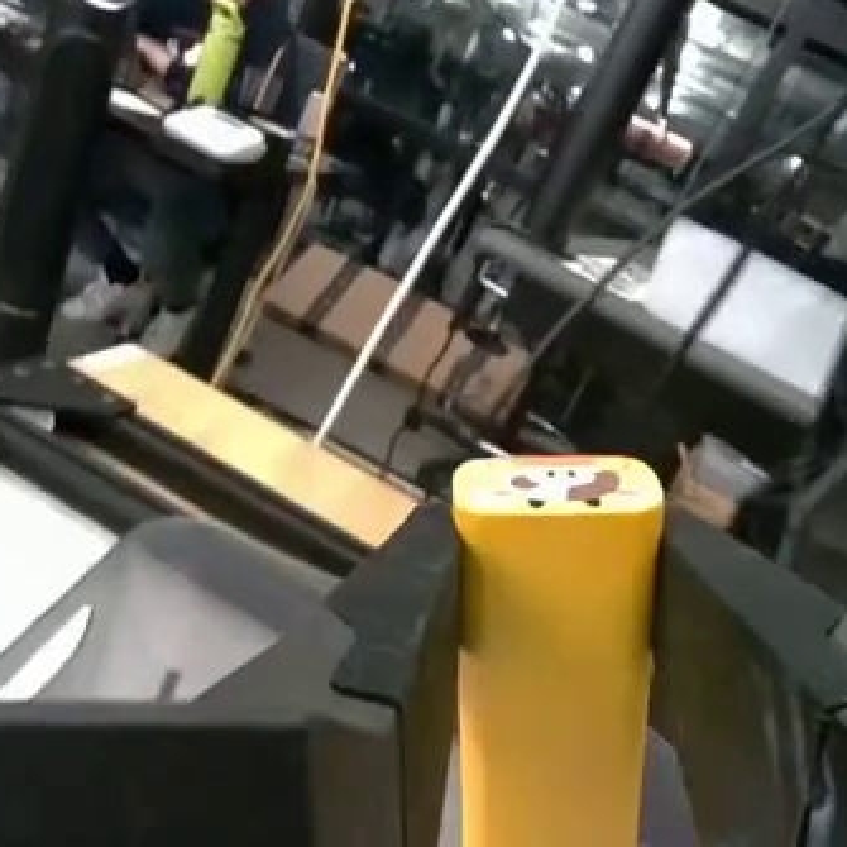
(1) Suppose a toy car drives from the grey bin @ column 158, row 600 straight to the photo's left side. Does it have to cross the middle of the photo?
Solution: no
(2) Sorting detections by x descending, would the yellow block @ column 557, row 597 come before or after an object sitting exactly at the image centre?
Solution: before
